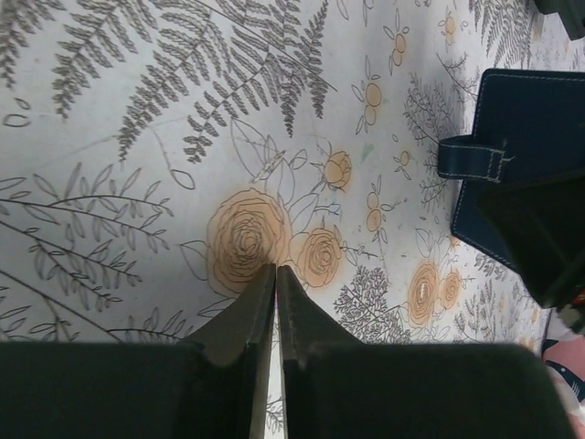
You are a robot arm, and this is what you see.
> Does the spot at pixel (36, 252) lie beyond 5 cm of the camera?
yep
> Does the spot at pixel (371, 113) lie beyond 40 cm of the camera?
nope
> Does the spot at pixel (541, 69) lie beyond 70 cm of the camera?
nope
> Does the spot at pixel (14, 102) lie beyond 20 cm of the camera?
nope
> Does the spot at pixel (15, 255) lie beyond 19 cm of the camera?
nope
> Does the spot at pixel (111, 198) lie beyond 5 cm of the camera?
yep
